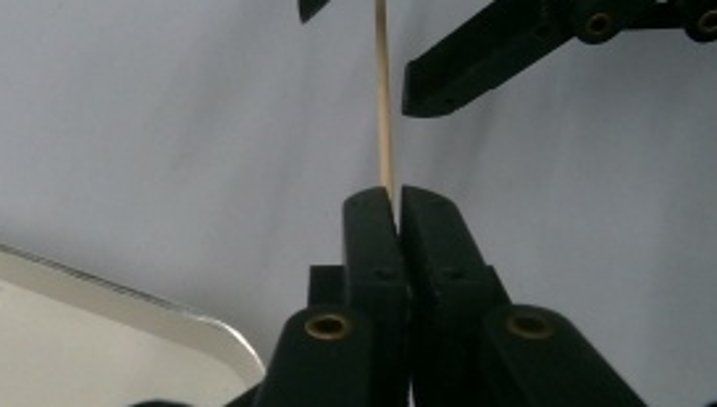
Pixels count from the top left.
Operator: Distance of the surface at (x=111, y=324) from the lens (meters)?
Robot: 0.164
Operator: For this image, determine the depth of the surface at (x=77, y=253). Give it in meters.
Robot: 0.176
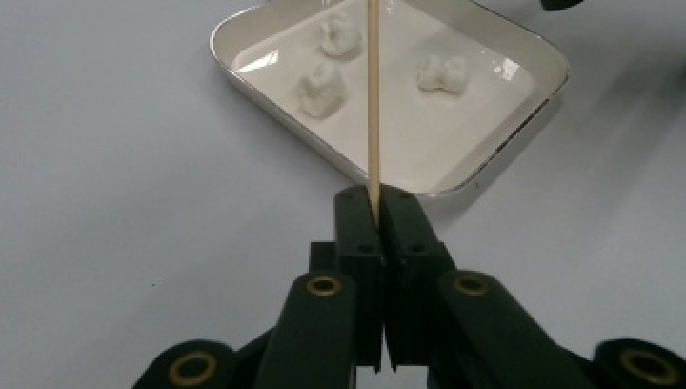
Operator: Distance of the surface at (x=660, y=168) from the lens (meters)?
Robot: 0.212
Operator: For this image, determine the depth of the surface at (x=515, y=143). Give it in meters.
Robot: 0.211
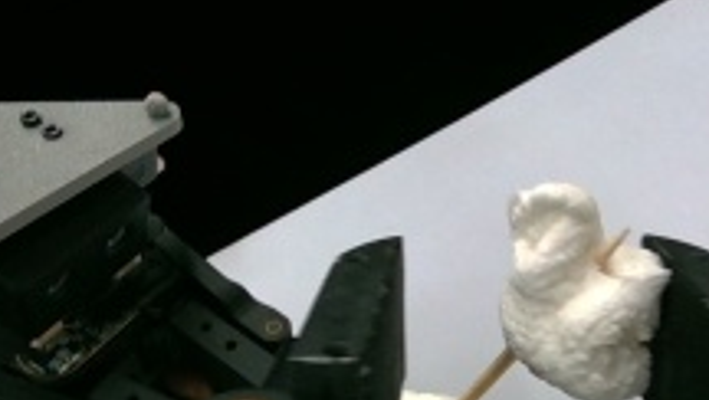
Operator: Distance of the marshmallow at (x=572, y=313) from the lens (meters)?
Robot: 0.087
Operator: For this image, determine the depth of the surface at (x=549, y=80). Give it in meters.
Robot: 0.490
